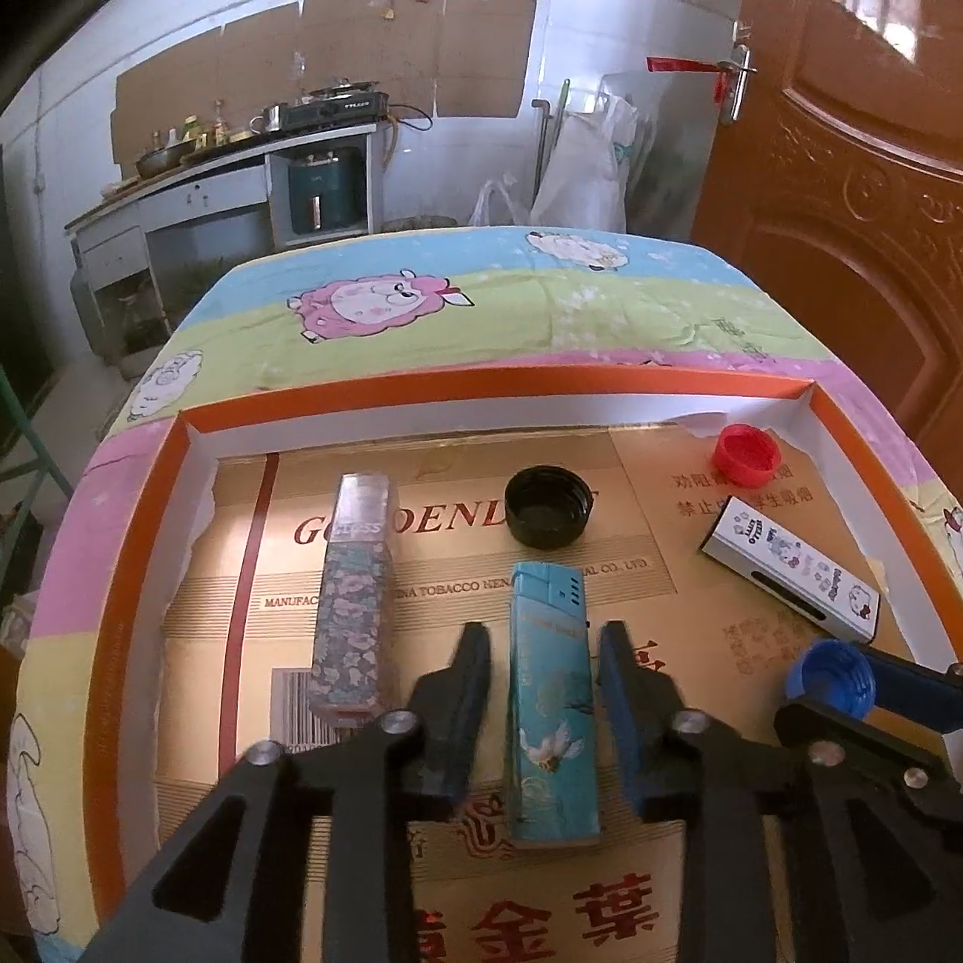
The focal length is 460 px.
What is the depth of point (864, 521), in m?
0.17
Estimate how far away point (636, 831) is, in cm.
10.1
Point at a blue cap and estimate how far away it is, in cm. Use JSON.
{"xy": [830, 673], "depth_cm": 12.2}
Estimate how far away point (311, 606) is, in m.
0.13
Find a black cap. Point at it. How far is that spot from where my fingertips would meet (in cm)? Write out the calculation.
Where the fingertips would meet: at (547, 636), depth ≈ 13.1 cm
Black cap: at (546, 499), depth ≈ 16.0 cm
Forward = object depth - fingertip depth = 16.0 - 13.1 = 2.9 cm
Right of the fingertips ≈ -0.1 cm
Down from the fingertips ≈ -4.1 cm
Straight-line distance = √(forward² + right² + down²) = √(2.9² + (-0.1)² + (-4.1)²) = 5.0 cm
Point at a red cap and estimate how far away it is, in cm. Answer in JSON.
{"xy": [747, 456], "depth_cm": 19.1}
